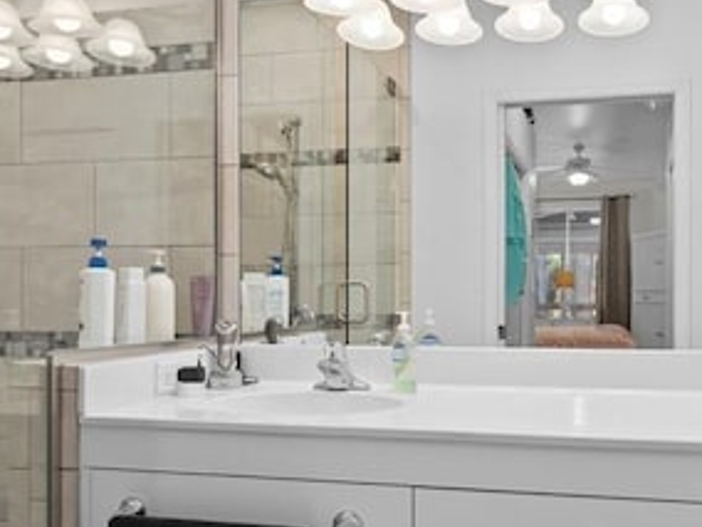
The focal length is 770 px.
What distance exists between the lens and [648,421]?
1356 millimetres

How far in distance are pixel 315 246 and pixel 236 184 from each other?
0.26 m

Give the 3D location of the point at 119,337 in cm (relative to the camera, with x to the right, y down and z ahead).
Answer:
(-48, 16, 179)

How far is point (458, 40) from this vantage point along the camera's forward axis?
72.3 inches

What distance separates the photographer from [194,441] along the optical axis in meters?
1.42

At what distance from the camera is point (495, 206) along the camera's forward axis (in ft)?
5.88

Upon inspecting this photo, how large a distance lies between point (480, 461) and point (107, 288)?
0.93m

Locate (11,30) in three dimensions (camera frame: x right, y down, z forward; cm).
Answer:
(-67, -47, 174)

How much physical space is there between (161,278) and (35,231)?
0.94ft

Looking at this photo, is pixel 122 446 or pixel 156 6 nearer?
pixel 122 446

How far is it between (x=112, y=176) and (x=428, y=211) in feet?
2.33

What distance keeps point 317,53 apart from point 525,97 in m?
0.55

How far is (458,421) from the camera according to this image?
53.0 inches

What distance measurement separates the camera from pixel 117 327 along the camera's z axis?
1783mm

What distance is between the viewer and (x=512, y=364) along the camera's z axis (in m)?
1.75

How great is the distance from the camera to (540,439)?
1167mm

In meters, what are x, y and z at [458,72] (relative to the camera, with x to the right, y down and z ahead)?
(0.26, -0.45, 1.84)

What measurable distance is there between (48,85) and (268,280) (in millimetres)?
633

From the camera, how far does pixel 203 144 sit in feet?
6.71

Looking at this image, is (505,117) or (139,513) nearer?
(139,513)

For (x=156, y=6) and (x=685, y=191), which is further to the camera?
(x=156, y=6)
